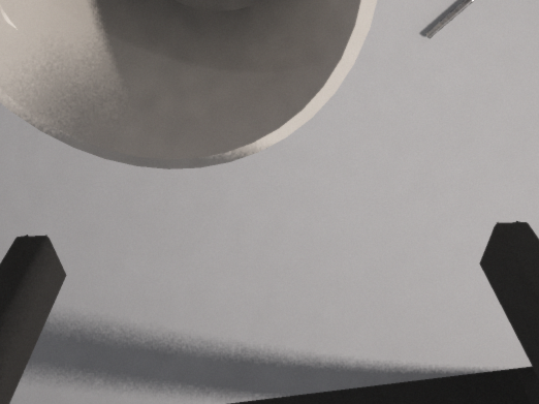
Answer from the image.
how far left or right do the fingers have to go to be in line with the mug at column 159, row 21 0.041m left.
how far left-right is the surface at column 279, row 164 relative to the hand 0.007m right.
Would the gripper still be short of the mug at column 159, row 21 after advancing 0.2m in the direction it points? No.
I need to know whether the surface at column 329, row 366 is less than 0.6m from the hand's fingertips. Yes.
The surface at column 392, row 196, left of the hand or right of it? Right.
